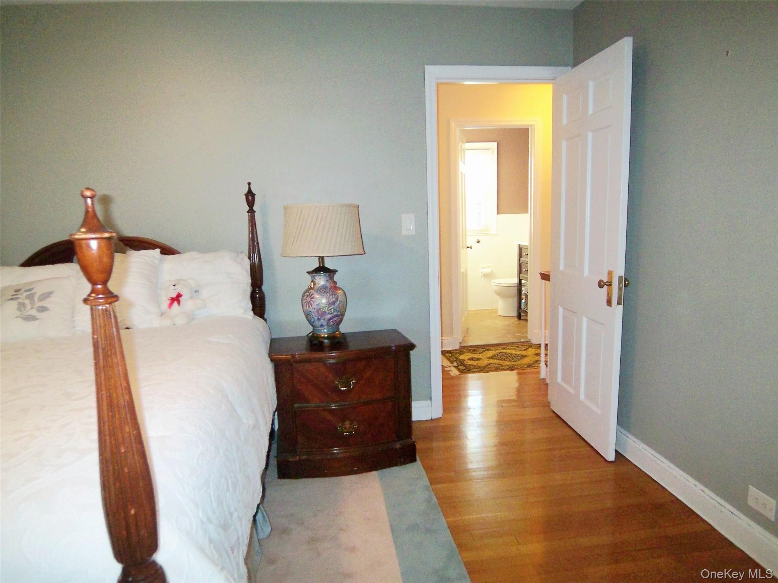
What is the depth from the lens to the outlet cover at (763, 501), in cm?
180.4
